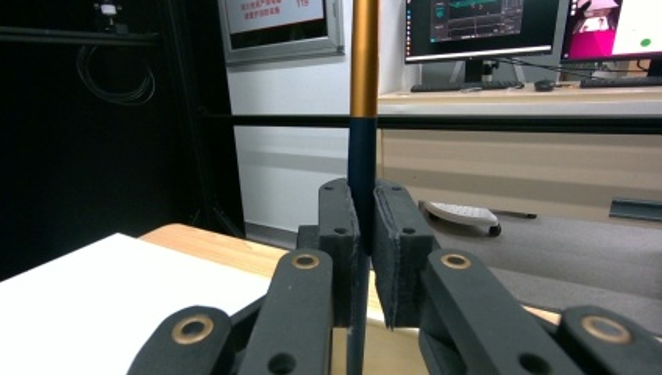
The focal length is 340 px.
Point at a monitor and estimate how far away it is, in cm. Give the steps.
Pixel: (470, 32)
Edges: (405, 40), (553, 40)
Apparent size = 553 - 405 = 148 px
Physical size: about 60.4 cm
Distance from the camera = focal length * physical size / apparent size = 340 * 60.4 / 148 = 138.8 cm
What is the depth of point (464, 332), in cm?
5.4
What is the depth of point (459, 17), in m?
1.470
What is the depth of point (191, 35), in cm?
132.7
